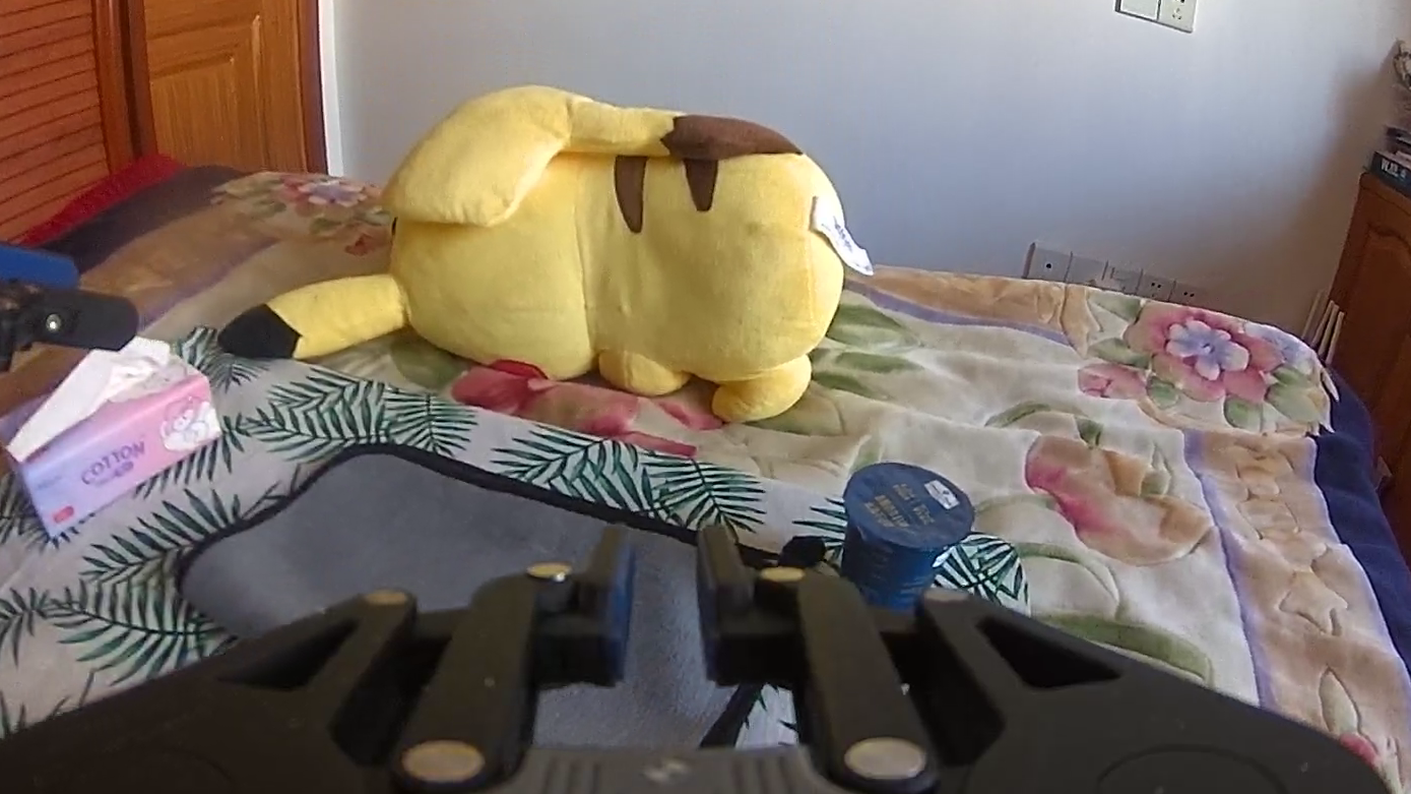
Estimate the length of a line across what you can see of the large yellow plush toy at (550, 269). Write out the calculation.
Actual size ~ 21.4 cm
Edges: (538, 366), (574, 95)
Size in the image = sqrt((574 - 538)**2 + (366 - 95)**2) = 273 px
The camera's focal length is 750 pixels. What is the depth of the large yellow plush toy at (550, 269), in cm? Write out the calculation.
Depth = focal length * actual size / size in the image = 750 * 21.4 / 273 = 58.8 cm
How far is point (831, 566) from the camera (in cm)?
40.3
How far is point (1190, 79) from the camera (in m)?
1.119
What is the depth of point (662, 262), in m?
0.545
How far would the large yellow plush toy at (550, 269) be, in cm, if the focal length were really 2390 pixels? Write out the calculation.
Depth = focal length * actual size / size in the image = 2390 * 21.4 / 273 = 187.3 cm
